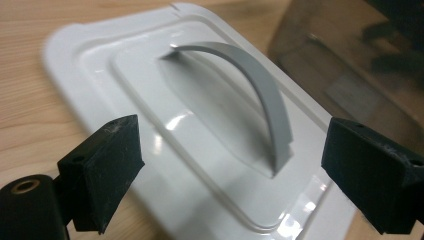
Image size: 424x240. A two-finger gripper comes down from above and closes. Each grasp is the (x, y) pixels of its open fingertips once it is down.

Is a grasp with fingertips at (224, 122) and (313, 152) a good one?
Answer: No

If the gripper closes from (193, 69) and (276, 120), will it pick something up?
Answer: No

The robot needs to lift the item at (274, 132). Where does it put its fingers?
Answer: [[229, 143], [289, 114]]

